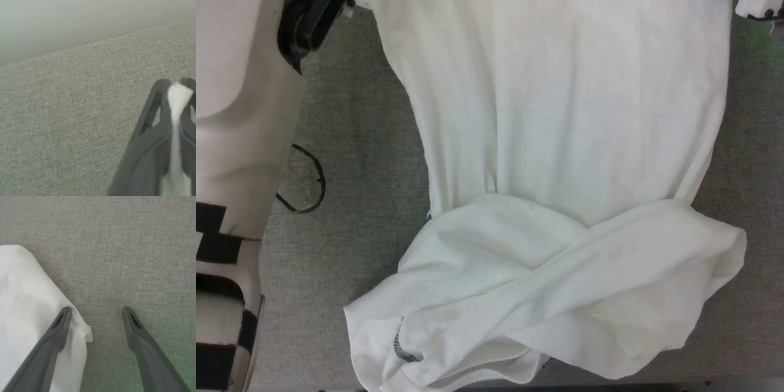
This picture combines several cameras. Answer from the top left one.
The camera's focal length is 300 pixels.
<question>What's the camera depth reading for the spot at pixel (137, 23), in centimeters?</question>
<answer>Around 35.7 cm</answer>
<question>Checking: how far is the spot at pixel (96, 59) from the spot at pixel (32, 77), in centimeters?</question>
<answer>Around 4.5 cm</answer>
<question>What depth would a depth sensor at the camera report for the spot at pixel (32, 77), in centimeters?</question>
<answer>Around 23.2 cm</answer>
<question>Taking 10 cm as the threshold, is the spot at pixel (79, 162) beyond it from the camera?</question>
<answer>Yes</answer>
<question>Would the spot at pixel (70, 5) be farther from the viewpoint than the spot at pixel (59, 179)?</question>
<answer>Yes</answer>
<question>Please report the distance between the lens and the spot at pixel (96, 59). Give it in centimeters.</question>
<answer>Around 23.2 cm</answer>
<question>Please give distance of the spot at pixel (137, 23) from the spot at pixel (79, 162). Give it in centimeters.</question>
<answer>Around 22.1 cm</answer>
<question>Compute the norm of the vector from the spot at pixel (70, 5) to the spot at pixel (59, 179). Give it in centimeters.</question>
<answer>Around 20.2 cm</answer>
